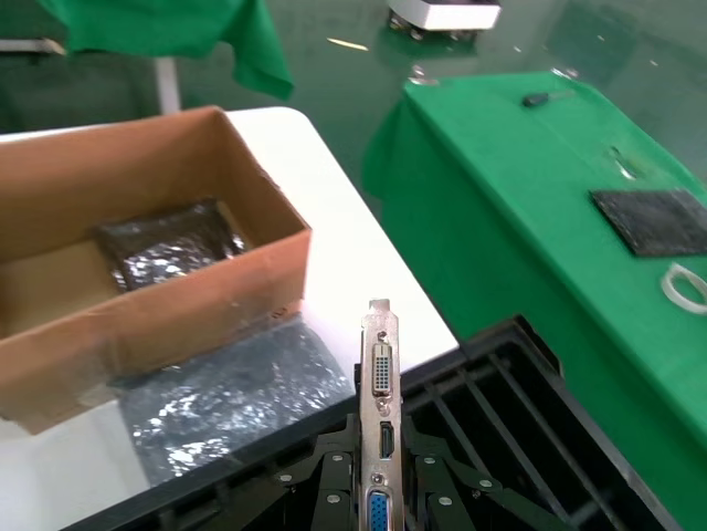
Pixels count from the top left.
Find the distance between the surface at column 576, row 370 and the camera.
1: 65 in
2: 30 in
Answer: 2: 30 in
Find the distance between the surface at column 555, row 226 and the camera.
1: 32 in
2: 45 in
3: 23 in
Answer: 1: 32 in
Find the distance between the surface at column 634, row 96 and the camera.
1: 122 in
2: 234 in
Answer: 1: 122 in
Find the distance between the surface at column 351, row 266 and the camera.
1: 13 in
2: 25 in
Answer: 2: 25 in
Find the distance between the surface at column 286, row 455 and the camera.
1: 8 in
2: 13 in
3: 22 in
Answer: 2: 13 in
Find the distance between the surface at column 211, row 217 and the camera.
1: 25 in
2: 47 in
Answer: 1: 25 in
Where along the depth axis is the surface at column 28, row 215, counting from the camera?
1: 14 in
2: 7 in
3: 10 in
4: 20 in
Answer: 4: 20 in
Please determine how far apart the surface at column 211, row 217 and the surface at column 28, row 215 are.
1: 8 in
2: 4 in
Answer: 1: 8 in
